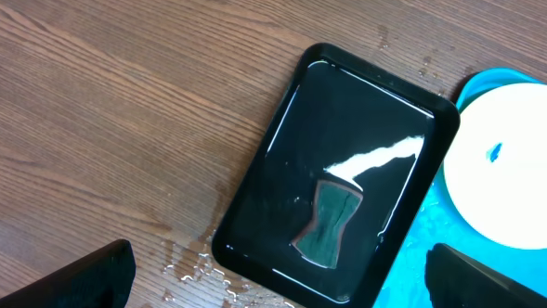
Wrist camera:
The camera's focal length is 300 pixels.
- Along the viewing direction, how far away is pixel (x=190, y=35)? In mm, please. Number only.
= 374
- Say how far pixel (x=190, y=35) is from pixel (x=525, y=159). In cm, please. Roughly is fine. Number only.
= 43
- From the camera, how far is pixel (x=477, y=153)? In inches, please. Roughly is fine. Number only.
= 14
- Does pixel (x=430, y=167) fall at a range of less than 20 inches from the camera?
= Yep
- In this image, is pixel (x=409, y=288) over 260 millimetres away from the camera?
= Yep
